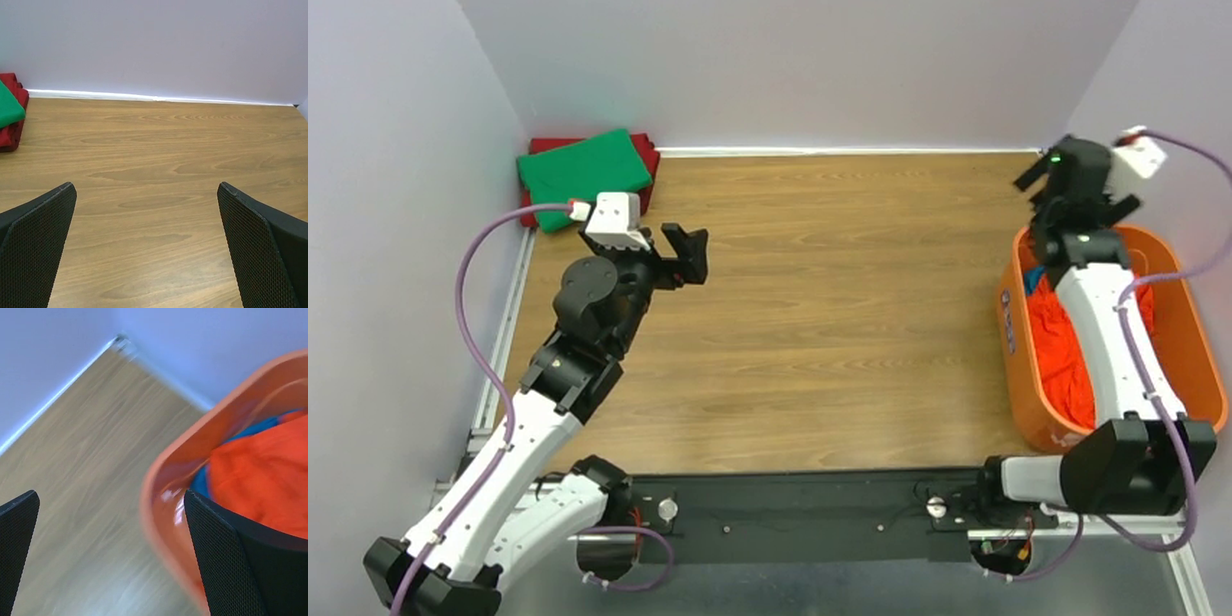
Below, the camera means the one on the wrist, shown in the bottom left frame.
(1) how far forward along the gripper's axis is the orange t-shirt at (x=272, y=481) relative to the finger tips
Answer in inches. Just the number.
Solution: 3.9
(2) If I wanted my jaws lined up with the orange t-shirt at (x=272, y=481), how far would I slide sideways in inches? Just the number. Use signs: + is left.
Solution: -7.7
